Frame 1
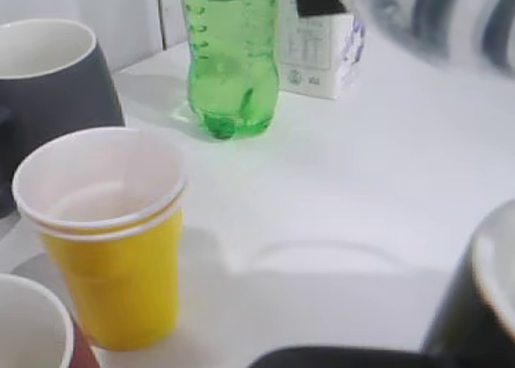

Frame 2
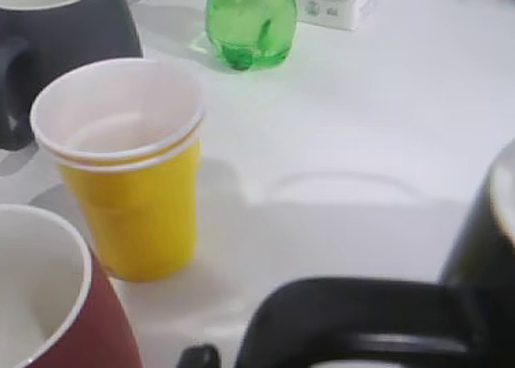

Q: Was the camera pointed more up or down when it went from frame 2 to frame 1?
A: up
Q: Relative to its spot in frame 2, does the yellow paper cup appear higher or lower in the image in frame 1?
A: lower
